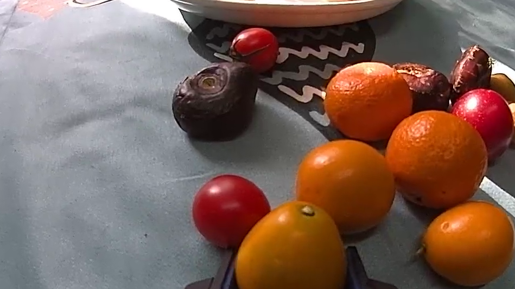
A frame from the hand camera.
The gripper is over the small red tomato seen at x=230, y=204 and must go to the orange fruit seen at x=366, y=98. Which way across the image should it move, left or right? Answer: right
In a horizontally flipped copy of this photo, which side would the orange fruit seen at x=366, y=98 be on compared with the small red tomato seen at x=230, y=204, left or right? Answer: left
